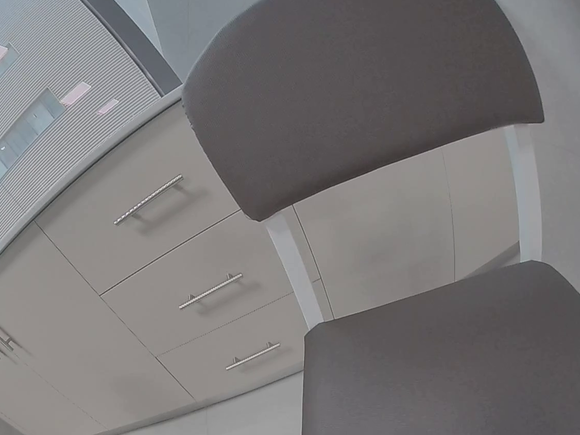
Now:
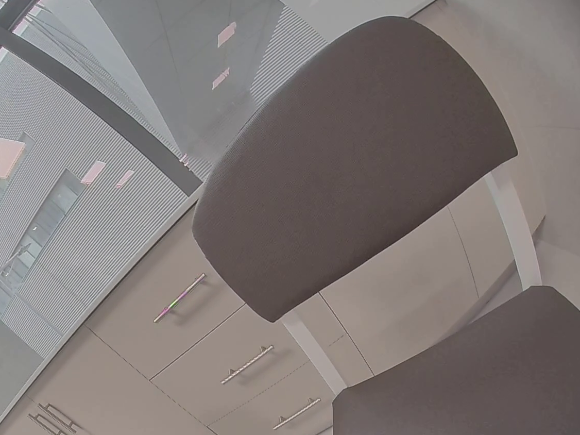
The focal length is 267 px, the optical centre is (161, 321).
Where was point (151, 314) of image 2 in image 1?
[112, 216]
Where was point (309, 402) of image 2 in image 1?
[268, 346]
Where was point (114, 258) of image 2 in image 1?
hidden
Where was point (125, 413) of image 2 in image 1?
[69, 332]
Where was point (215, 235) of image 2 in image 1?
[209, 100]
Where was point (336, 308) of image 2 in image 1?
[315, 248]
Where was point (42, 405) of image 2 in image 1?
out of view
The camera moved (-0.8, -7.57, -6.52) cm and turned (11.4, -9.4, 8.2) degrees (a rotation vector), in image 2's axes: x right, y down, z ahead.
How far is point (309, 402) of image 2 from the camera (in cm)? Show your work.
Match in image 1: (268, 346)
Lens distortion: too large to triangulate
Estimated depth ~ 64.8 cm
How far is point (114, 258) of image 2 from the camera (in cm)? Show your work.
Match in image 1: hidden, so can't triangulate
Estimated depth ~ 104.7 cm
